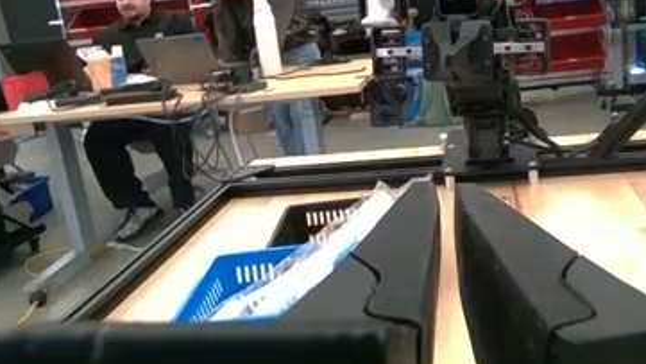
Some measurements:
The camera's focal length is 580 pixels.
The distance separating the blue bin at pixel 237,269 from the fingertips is 42.5 cm.
